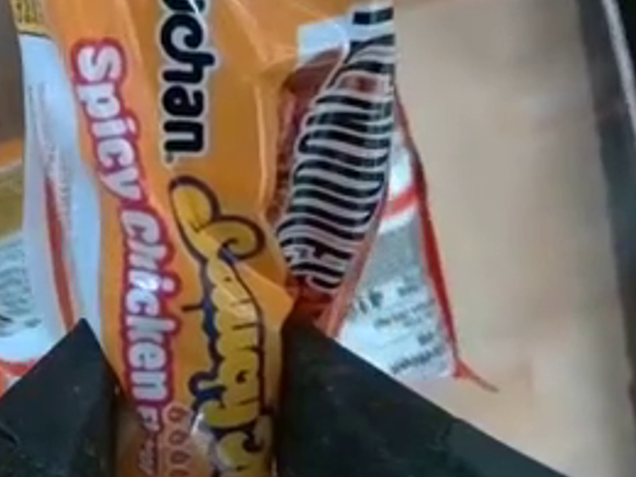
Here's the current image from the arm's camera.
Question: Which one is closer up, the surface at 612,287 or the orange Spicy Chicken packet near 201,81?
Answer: Should be the orange Spicy Chicken packet near 201,81.

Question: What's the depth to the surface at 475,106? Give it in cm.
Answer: That's 26.2 centimeters.

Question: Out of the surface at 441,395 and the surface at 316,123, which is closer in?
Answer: The surface at 316,123 is in front.

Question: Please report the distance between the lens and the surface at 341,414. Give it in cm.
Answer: It's 8.0 centimeters away.

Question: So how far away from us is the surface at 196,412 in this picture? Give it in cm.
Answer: About 8.3 centimeters.

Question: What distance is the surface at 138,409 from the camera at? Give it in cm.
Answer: Depth: 8.1 centimeters.

